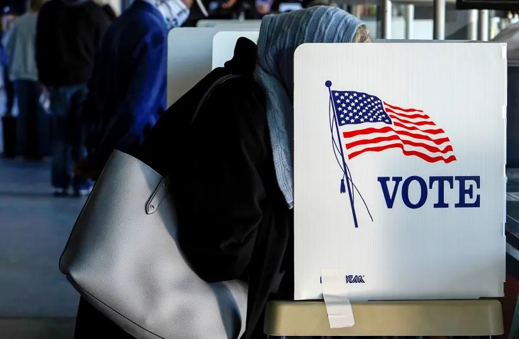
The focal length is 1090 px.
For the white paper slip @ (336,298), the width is 0.05 m.
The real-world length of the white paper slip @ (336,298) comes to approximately 0.12 m.
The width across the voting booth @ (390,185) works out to 0.58 m.
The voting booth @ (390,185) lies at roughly 2.12 m from the camera.
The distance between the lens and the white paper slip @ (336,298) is 2.14 m.
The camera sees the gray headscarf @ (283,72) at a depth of 2.26 m.
